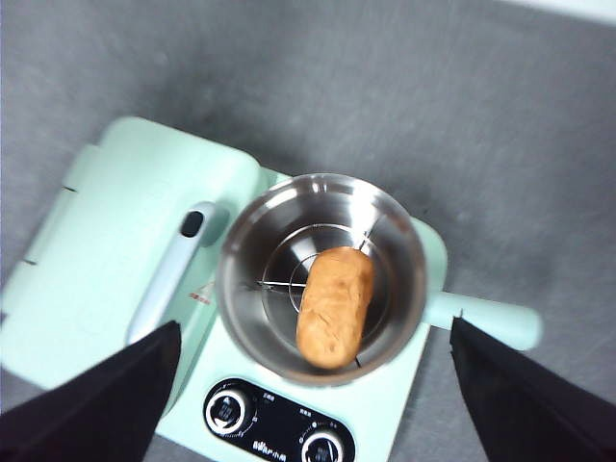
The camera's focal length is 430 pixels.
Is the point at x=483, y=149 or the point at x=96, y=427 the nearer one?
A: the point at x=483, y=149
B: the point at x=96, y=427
B
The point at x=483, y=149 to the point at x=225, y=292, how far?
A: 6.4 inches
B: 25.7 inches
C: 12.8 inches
C
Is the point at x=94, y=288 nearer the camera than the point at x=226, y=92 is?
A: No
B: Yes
B
